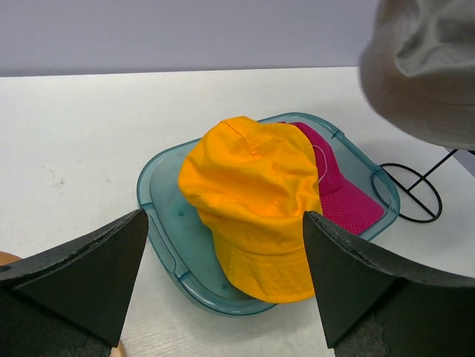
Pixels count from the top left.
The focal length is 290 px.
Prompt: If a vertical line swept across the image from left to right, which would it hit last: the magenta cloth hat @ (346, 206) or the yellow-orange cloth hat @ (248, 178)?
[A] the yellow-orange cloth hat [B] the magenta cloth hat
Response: [B]

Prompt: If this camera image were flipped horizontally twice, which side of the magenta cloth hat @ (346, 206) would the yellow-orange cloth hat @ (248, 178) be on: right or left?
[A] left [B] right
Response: [A]

